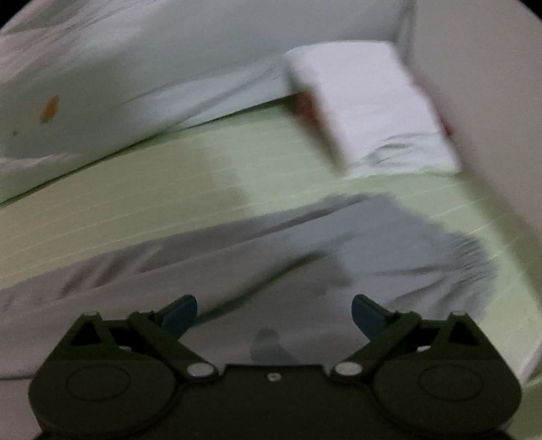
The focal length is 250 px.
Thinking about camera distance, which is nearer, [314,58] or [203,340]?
[203,340]

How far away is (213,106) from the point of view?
0.46 meters

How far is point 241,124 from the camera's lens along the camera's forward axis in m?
0.48

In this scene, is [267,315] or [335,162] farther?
[335,162]

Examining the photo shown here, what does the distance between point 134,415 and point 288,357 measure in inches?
6.26

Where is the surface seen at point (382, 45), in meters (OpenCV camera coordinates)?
(0.224, -0.390, 0.385)

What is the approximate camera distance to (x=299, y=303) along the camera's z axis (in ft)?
0.68

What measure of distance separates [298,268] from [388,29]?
554 mm

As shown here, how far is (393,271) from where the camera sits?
0.725 ft

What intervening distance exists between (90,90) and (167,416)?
0.50 m

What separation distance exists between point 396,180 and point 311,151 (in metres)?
0.14

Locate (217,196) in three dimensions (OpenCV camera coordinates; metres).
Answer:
(-0.076, -0.047, 0.322)

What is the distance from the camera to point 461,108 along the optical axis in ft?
1.14

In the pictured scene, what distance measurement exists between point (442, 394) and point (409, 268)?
0.676 feet

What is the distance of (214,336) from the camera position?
0.19 m

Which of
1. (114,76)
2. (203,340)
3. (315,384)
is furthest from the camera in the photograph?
(114,76)

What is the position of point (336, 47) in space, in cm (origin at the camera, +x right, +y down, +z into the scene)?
(12.0, -36.4, 39.1)

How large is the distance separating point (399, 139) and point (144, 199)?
367 millimetres

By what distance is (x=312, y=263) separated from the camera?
0.23 m

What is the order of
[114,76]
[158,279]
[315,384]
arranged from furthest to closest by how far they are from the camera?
1. [114,76]
2. [158,279]
3. [315,384]

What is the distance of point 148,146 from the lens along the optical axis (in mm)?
435

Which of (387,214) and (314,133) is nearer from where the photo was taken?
(387,214)

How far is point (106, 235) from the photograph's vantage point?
278 mm
